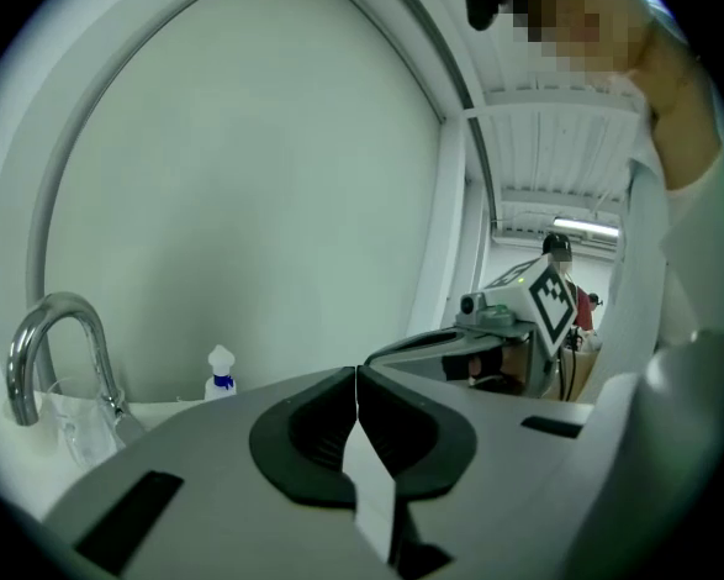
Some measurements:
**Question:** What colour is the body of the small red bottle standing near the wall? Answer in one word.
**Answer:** White

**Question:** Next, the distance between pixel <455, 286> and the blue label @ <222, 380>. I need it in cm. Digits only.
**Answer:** 193.2

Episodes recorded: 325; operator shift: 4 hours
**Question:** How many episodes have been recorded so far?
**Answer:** So far, 325 episodes have been recorded.

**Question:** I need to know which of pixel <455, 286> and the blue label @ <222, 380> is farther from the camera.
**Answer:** pixel <455, 286>

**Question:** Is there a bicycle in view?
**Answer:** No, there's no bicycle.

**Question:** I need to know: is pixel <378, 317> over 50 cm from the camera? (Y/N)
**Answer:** Y.

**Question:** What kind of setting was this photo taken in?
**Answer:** It is an indoor space with pale walls, a ribbed ceiling and a tap on the left.

